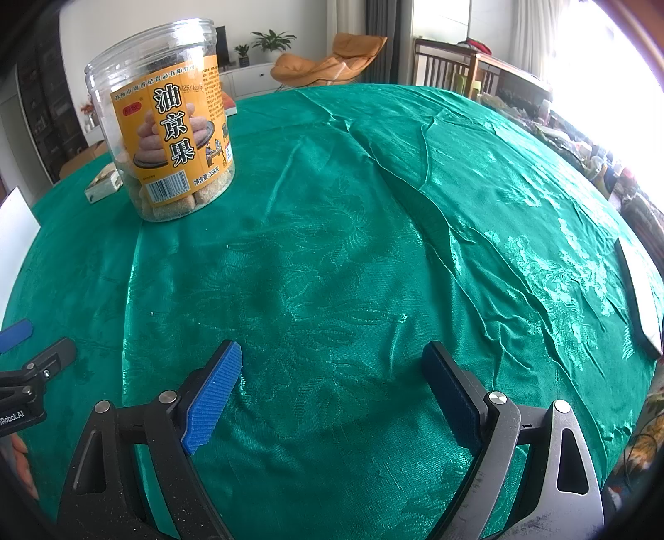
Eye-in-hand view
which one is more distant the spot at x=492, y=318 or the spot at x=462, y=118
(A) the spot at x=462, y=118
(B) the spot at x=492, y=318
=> (A) the spot at x=462, y=118
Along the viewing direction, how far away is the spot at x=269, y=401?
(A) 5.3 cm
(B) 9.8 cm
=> (B) 9.8 cm
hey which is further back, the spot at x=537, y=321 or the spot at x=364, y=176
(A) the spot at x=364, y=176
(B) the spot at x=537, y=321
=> (A) the spot at x=364, y=176
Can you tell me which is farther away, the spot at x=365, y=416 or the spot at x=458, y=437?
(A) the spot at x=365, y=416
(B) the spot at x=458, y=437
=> (A) the spot at x=365, y=416
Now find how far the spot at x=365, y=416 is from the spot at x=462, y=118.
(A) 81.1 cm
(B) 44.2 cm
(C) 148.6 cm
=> (B) 44.2 cm
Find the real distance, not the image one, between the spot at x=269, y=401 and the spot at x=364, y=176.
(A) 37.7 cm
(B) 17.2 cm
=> (B) 17.2 cm
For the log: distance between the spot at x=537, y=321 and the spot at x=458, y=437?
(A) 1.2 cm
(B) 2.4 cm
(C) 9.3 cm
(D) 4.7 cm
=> (C) 9.3 cm
